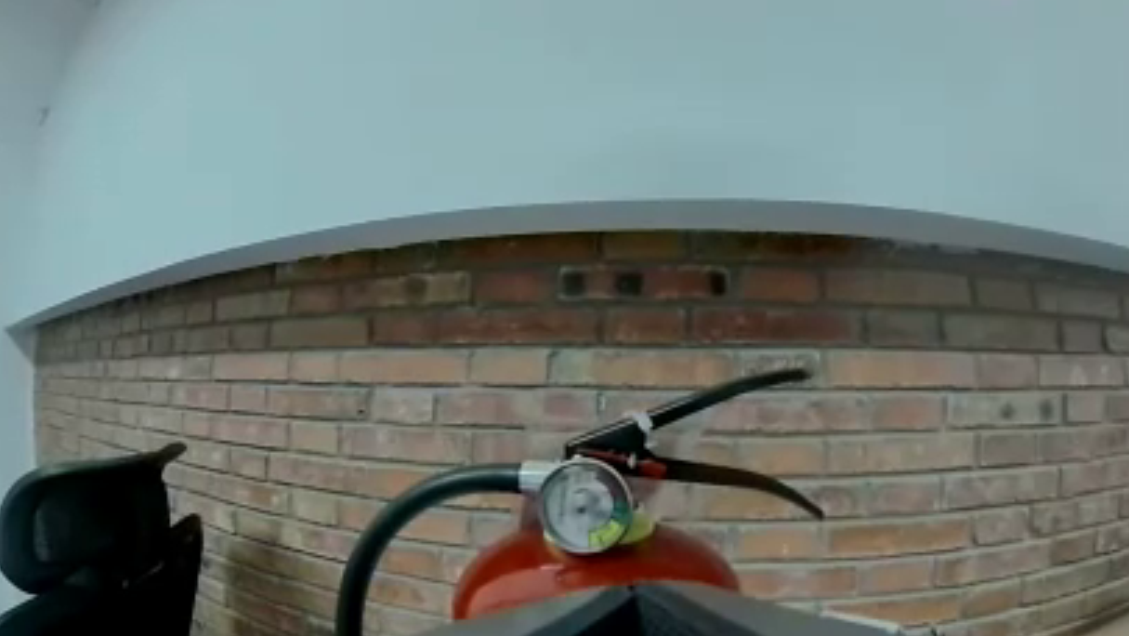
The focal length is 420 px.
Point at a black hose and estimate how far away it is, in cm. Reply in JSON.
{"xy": [450, 486], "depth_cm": 17.8}
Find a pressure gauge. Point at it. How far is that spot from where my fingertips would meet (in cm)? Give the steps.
Where the fingertips would meet: pixel (659, 569), depth ≈ 11.0 cm
Pressure gauge: pixel (586, 500), depth ≈ 15.5 cm
Ahead = object depth - fingertip depth = 15.5 - 11.0 = 4.5 cm
Right of the fingertips ≈ -2.4 cm
Down from the fingertips ≈ -0.6 cm
Distance = √(ahead² + right² + down²) = √(4.5² + (-2.4)² + (-0.6)²) = 5.1 cm
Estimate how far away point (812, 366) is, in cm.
53.8
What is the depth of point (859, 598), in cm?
51.4
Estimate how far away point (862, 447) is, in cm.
52.7
